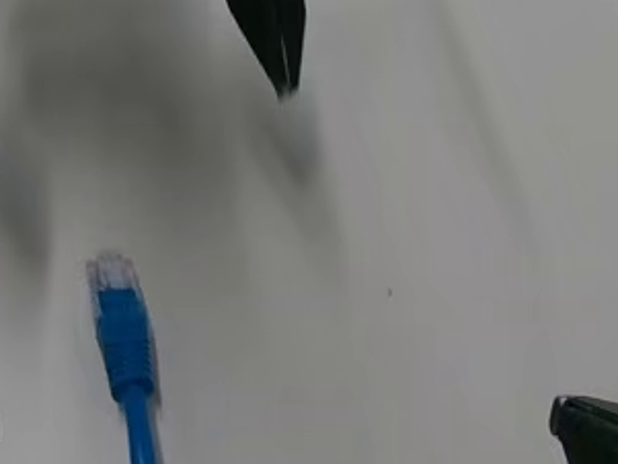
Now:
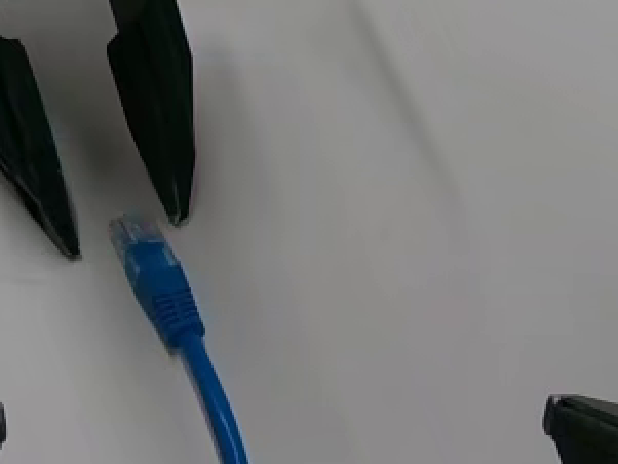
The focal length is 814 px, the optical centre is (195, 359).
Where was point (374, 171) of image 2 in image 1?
[415, 216]
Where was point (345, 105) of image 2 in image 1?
[396, 143]
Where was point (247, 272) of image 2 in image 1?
[243, 319]
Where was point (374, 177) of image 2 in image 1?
[414, 223]
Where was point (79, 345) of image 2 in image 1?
[41, 385]
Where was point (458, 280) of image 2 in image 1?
[493, 346]
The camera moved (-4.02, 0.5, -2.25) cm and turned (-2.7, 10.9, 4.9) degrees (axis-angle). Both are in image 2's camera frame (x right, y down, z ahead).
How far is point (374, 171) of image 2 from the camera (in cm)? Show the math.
Match in image 1: (415, 216)
Lens distortion: small
Corrected for the turn = (415, 216) rotated by (2.7, -10.9, -4.9) degrees = (242, 170)
Parallax in x = 242 − 374 = -132 px
Pixels from centre = 242 − 195 = 47 px
Depth = (focal length × move right − pixels from centre × move ahead) / parallax = (814 × (-4.02) − 47 × (-2.25)) / (-132) = (-3272.28 − (-105.75)) / (-132) = -3166.53 / (-132) = 24.0 cm
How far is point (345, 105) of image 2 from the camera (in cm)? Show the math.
Match in image 1: (396, 143)
Lens distortion: small
Corrected for the turn = (396, 143) rotated by (2.7, -10.9, -4.9) degrees = (219, 98)
Parallax in x = 219 − 345 = -126 px
Pixels from centre = 219 − 195 = 24 px
Depth = (focal length × move right − pixels from centre × move ahead) / parallax = (814 × (-4.02) − 24 × (-2.25)) / (-126) = (-3272.28 − (-54)) / (-126) = -3218.28 / (-126) = 25.5 cm
